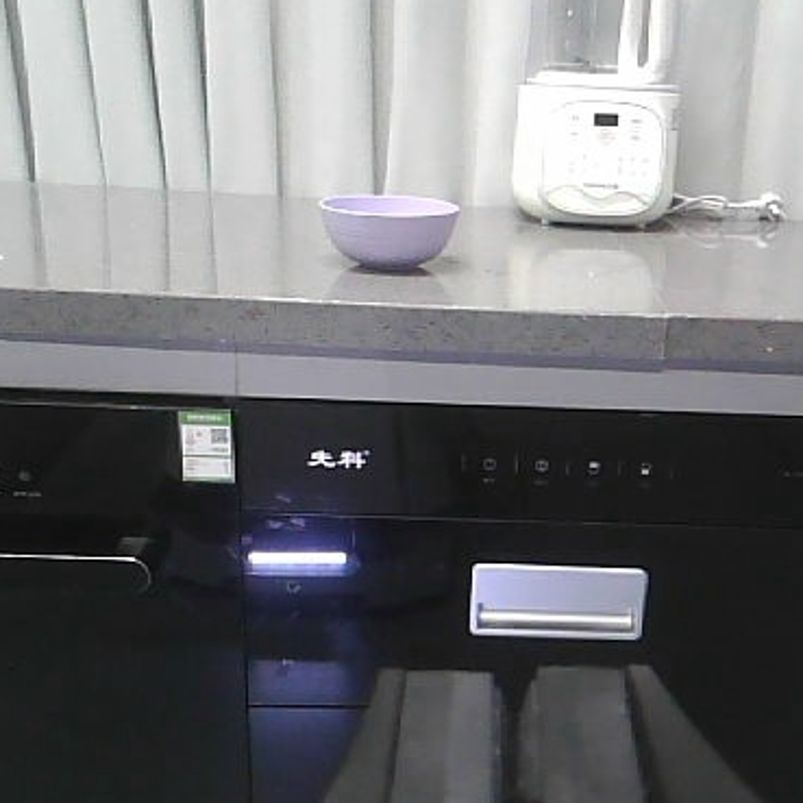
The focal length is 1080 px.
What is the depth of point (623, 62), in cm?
132.3
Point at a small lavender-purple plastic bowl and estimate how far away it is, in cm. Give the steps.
Location: (390, 233)
Endpoints: (327, 232), (451, 232)
Size in the image = 451 - 327 = 124 px
True size ~ 11.5 cm
Distance from the camera = focal length * true size / size in the image = 1080 * 11.5 / 124 = 100.2 cm
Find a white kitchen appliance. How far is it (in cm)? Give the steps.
Location: (597, 99)
Endpoints: (521, 92), (678, 102)
Size in the image = sqrt((678 - 521)**2 + (102 - 92)**2) = 157 px
True size ~ 18.8 cm
Distance from the camera = focal length * true size / size in the image = 1080 * 18.8 / 157 = 129.3 cm
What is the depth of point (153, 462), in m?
0.947
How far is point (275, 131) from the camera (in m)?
1.469
